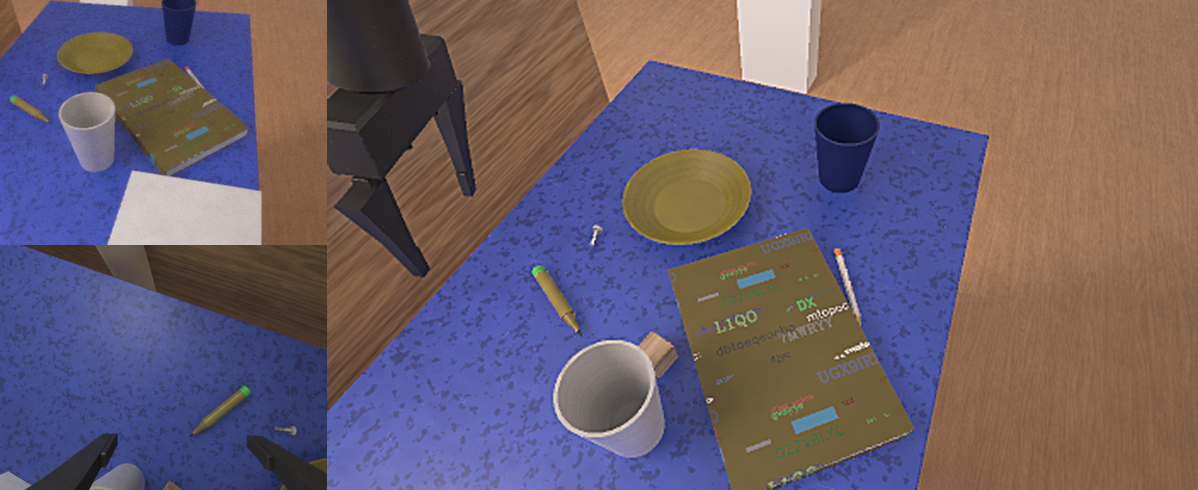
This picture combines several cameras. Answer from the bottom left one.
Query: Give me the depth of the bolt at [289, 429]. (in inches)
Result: 11.2 inches
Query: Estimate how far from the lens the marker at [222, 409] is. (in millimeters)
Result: 290 millimeters
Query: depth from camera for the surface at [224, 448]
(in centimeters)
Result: 29.7 centimeters
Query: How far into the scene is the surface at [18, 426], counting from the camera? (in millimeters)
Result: 332 millimeters
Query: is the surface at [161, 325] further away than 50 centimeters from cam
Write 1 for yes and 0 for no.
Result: 0
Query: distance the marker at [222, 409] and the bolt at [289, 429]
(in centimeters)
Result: 9.5 centimeters
